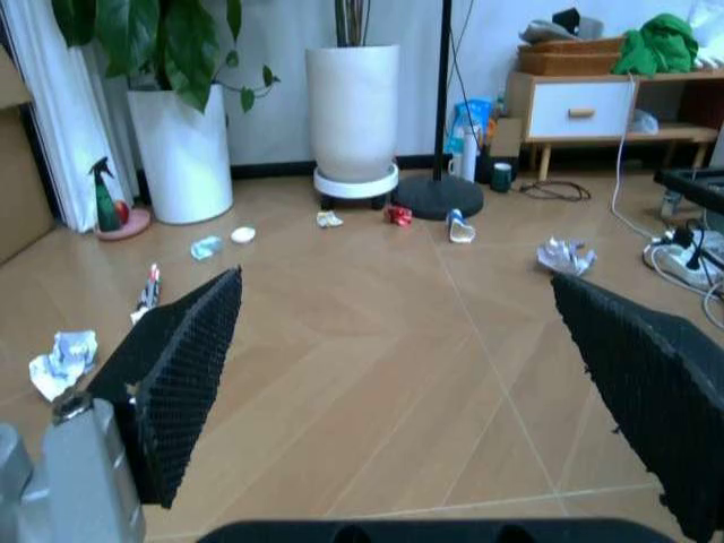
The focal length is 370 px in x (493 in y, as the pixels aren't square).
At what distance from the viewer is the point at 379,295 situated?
1.121 meters

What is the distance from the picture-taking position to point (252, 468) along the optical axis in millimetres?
691

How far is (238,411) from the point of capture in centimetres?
79.9

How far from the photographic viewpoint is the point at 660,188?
1.739m

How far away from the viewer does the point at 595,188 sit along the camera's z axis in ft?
5.808

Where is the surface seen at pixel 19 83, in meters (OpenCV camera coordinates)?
(-1.271, -0.532, 1.353)

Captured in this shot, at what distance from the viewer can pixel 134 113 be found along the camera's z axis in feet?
4.761

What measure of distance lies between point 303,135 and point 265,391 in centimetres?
140.2

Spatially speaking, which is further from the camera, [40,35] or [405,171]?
[405,171]

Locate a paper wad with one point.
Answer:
(62, 359)

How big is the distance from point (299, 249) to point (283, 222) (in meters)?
0.234

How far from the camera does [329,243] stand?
4.584ft

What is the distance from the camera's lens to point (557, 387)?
0.827 meters

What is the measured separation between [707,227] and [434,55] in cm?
129.9

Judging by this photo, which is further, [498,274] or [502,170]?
[502,170]

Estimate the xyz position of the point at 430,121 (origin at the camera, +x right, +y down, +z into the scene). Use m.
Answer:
(0.401, -0.634, 2.038)

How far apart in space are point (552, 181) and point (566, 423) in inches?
53.62

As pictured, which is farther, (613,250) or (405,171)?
(405,171)
